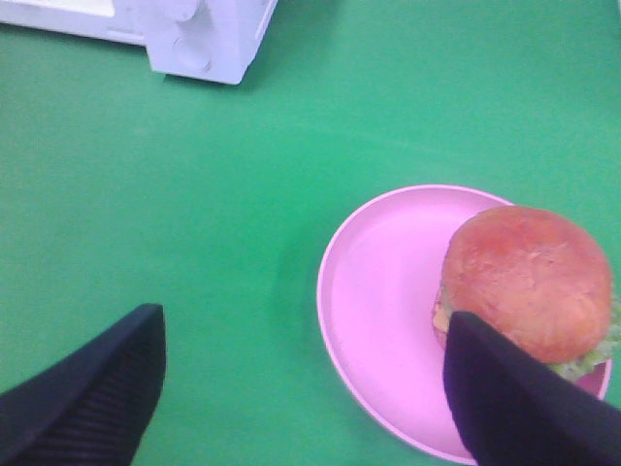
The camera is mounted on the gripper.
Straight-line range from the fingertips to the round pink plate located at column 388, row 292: 26.0 centimeters.
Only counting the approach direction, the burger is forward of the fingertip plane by 14.8 centimeters.
